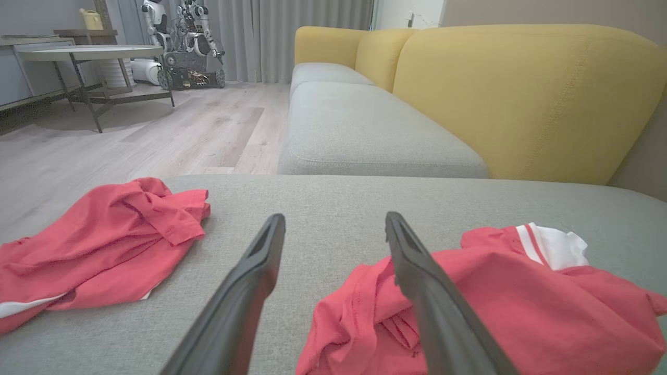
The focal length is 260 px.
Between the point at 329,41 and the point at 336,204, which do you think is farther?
the point at 329,41

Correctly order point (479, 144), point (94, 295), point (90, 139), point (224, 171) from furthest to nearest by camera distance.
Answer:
point (90, 139) > point (224, 171) > point (479, 144) > point (94, 295)

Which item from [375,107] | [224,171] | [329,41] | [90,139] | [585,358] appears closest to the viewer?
[585,358]

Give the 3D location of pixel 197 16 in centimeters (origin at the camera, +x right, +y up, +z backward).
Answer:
(-148.2, 198.3, -268.0)

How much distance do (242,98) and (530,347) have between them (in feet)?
9.407

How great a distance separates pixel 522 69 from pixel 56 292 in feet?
3.068

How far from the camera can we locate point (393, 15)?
2.400 metres

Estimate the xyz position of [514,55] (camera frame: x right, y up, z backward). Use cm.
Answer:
(48.6, 38.5, -66.4)

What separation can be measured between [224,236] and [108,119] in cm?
218.0

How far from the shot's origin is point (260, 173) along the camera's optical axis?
4.086ft

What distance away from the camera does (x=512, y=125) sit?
2.166 feet

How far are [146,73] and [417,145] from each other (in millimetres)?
3299

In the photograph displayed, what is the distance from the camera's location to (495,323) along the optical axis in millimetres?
180

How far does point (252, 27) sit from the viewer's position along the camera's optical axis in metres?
3.148

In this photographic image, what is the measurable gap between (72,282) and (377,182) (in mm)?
407

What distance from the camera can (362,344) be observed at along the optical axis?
17.0cm

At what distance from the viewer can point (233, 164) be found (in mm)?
1311

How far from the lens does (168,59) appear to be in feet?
8.536

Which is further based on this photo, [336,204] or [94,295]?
[336,204]

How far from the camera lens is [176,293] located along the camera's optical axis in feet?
0.771

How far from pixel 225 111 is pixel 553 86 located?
2163 millimetres

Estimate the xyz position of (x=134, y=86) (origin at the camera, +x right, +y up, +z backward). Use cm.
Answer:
(-217.3, 123.2, -268.6)

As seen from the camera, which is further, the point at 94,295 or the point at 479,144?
the point at 479,144
